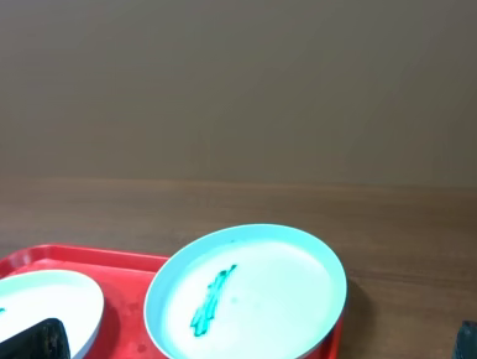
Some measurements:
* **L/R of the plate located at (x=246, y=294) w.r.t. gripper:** left
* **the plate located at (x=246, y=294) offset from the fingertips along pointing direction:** 237 mm
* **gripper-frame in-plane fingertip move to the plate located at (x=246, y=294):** left 15 mm, down 178 mm
